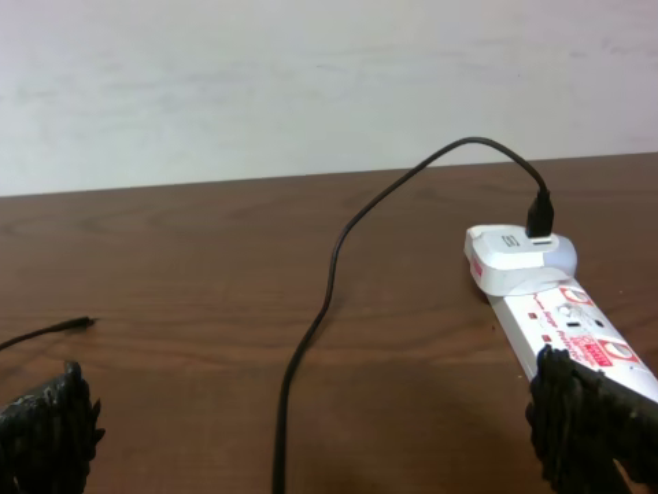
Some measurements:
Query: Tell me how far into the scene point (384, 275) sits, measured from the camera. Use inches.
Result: 16.2
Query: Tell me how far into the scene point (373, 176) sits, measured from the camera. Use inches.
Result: 23.6
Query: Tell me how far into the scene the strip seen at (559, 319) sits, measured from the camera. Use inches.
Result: 12.3
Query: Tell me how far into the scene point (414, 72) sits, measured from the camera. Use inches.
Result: 21.7
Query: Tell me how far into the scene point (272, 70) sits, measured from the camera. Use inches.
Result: 21.5
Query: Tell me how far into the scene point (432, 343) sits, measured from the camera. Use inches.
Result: 13.1
